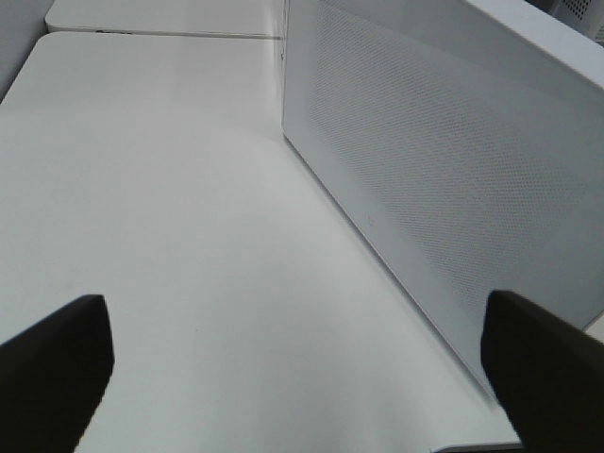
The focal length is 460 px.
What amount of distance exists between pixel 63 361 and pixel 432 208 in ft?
0.94

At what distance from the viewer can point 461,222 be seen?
0.32 metres

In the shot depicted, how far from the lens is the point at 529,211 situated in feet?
0.87

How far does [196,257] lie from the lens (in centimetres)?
42.9

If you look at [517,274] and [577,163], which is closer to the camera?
[577,163]

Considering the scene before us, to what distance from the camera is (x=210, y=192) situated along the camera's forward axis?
48.3cm

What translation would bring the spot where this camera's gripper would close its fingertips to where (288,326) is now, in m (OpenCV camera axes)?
(-0.010, 0.068, 0.266)

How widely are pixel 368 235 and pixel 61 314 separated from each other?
14.28 inches

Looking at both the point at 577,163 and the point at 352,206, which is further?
the point at 352,206

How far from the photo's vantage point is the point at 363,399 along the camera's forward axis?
0.35 meters

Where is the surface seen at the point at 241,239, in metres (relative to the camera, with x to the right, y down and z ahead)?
(-0.056, 0.032, 0.444)

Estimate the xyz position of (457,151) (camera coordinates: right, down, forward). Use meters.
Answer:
(0.101, -0.035, 0.301)

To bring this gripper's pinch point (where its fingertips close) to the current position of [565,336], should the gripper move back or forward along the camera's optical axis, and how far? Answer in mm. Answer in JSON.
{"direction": "back", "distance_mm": 27}

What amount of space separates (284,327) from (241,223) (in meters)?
0.12

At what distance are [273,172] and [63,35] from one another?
406 mm

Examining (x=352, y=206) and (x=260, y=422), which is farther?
(x=352, y=206)

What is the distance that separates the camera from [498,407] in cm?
35.1

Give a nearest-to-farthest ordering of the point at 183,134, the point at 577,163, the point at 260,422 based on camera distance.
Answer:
the point at 577,163 < the point at 260,422 < the point at 183,134

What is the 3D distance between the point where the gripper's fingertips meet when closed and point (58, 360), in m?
0.06

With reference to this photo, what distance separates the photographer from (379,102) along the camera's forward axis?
0.36 metres

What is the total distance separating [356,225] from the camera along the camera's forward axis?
0.46 metres

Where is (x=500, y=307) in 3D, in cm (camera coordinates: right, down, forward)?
(4.8, 2.4, 11.2)

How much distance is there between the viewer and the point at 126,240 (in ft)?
1.44

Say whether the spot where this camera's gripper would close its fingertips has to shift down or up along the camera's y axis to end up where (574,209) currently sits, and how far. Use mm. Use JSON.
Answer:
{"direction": "up", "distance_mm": 30}

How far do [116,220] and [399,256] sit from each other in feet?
0.89

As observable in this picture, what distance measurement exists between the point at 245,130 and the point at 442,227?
289 mm

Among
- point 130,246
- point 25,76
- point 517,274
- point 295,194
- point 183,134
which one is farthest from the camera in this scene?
point 25,76
